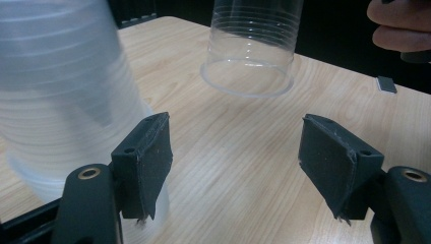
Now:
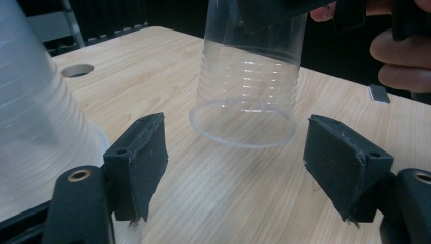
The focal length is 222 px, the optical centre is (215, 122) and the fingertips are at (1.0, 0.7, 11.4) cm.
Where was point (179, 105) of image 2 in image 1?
[196, 90]
